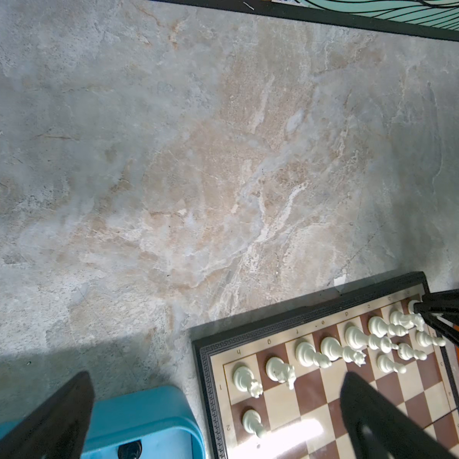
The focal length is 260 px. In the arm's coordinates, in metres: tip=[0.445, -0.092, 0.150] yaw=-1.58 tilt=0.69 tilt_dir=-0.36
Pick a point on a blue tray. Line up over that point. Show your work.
Blue tray: pixel (151, 416)
Going straight down, the gripper lands at: (169, 327)
Offset right in the image ≈ -0.016 m
Offset up in the image ≈ -0.046 m
Image right, in the arm's axes = (cos(yaw), sin(yaw)) = (cos(-1.58), sin(-1.58)) = (-0.009, -1.000)
Image up, in the arm's axes = (-sin(yaw), cos(yaw)) = (1.000, -0.009)
Move = offset right × image right + offset up × image up = -0.016 × (-0.009, -1.000) + (-0.046) × (1.000, -0.009) = (-0.046, 0.016) m
New position = tip + move = (0.445, -0.092) + (-0.046, 0.016) = (0.399, -0.076) m
Distance to move = √((-0.046)² + 0.016²) = 0.049 m
Lined up already (within 0.02 m)? 0.049 ≥ 0.02, so no
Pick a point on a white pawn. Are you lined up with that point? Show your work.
White pawn: pixel (334, 348)
Going straight down, the gripper lands at: (169, 327)
Offset right in the image ≈ 0.152 m
Offset up in the image ≈ -0.021 m
Image right, in the arm's axes = (cos(yaw), sin(yaw)) = (cos(-1.58), sin(-1.58)) = (-0.009, -1.000)
Image up, in the arm's axes = (-sin(yaw), cos(yaw)) = (1.000, -0.009)
Move = offset right × image right + offset up × image up = 0.152 × (-0.009, -1.000) + (-0.021) × (1.000, -0.009) = (-0.022, -0.152) m
New position = tip + move = (0.445, -0.092) + (-0.022, -0.152) = (0.423, -0.244) m
Distance to move = √((-0.022)² + (-0.152)²) = 0.154 m
Lined up (within 0.02 m)? 0.154 ≥ 0.02, so no
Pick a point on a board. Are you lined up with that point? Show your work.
Board: pixel (421, 391)
Going straight down, the gripper lands at: (169, 327)
Offset right in the image ≈ 0.274 m
Offset up in the image ≈ -0.073 m
Image right, in the arm's axes = (cos(yaw), sin(yaw)) = (cos(-1.58), sin(-1.58)) = (-0.009, -1.000)
Image up, in the arm's axes = (-sin(yaw), cos(yaw)) = (1.000, -0.009)
Move = offset right × image right + offset up × image up = 0.274 × (-0.009, -1.000) + (-0.073) × (1.000, -0.009) = (-0.075, -0.273) m
New position = tip + move = (0.445, -0.092) + (-0.075, -0.273) = (0.370, -0.365) m
Distance to move = √((-0.075)² + (-0.273)²) = 0.283 m
Lined up (within 0.02 m)? 0.283 ≥ 0.02, so no
